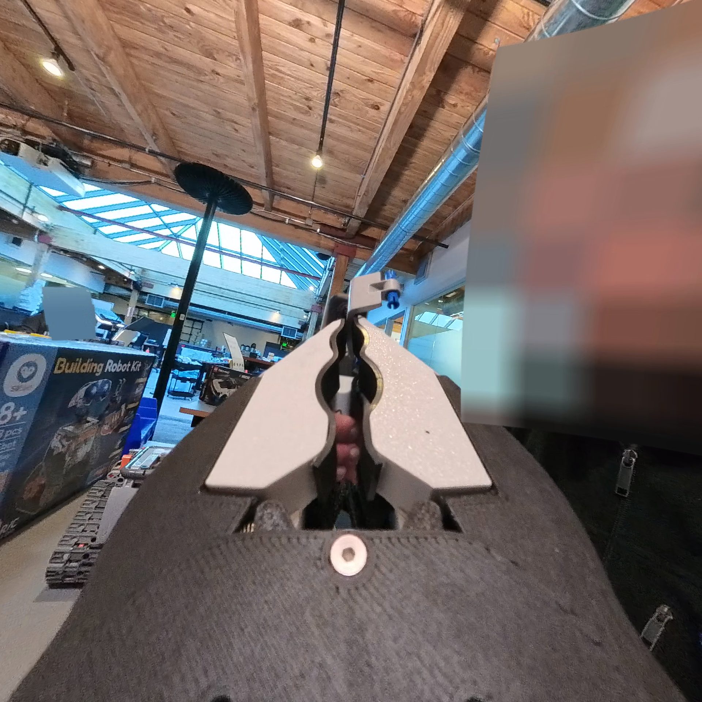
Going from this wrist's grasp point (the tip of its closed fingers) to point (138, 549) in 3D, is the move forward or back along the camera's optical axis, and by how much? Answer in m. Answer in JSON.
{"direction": "back", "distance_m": 0.098}

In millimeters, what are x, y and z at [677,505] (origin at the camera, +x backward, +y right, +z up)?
(-212, 234, -111)

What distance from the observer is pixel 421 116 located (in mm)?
2619

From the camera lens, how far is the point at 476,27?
1.935 m

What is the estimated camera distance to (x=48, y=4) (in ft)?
7.690

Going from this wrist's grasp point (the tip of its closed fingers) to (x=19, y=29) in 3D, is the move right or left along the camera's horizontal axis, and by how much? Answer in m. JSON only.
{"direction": "left", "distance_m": 2.942}

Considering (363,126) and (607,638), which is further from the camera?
(363,126)

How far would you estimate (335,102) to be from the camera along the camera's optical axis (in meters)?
2.692

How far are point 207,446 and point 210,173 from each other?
1.815m

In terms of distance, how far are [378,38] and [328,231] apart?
2.471 meters

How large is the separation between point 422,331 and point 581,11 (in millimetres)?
3704

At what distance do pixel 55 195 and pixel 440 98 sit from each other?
246.13 inches

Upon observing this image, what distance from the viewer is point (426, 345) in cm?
458.5

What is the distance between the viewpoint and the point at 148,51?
2.563m

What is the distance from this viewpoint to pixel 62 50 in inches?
107.18

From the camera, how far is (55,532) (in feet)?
1.164

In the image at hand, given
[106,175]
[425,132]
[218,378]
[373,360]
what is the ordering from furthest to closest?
1. [106,175]
2. [425,132]
3. [218,378]
4. [373,360]

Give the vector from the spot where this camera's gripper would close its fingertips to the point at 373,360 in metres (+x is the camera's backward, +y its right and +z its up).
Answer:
(0.049, 0.008, -0.019)

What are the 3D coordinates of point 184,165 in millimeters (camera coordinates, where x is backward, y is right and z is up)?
(-1460, -824, 920)

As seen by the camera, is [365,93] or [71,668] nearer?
[71,668]

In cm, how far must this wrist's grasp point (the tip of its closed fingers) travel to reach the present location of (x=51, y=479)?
47.4

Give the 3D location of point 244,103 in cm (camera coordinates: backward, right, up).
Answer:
(-288.8, -104.5, 242.5)

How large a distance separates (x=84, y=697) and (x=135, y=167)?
18.096ft

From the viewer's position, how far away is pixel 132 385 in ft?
1.669

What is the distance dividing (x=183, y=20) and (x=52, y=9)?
3.762 ft

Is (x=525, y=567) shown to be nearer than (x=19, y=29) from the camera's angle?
Yes

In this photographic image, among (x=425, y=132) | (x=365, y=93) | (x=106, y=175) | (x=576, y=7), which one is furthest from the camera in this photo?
(x=106, y=175)
